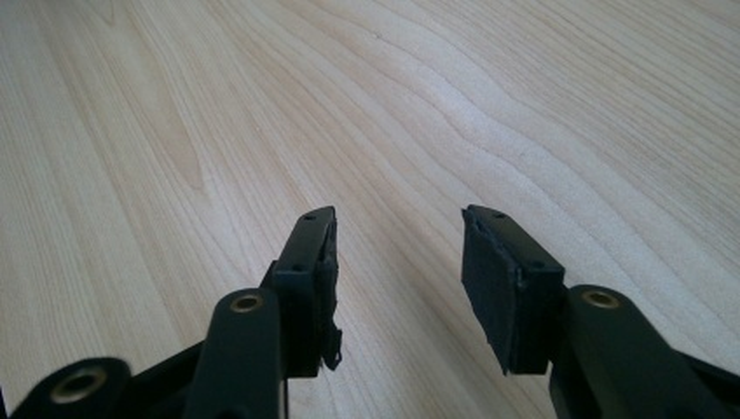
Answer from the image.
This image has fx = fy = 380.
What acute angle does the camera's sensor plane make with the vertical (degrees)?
68
